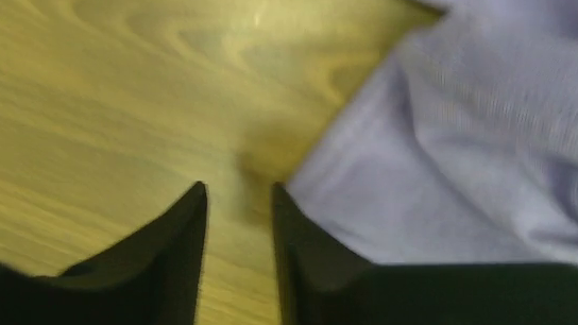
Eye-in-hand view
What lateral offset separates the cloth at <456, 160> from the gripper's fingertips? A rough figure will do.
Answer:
right 79 mm
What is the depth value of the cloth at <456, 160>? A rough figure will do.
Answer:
approx. 148 mm
